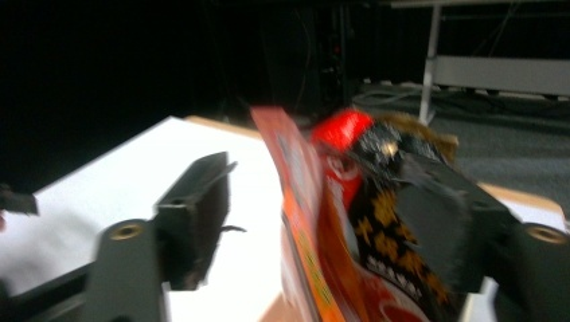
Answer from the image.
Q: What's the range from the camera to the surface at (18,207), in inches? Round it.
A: Looks like 14 in.
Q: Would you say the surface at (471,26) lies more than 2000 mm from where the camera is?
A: No
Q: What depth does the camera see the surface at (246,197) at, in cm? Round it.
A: Its depth is about 47 cm.
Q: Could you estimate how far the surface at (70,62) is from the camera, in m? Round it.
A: Maybe 1.12 m.
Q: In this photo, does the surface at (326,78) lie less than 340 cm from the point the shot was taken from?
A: Yes
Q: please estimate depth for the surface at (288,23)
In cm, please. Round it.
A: The depth is 148 cm.
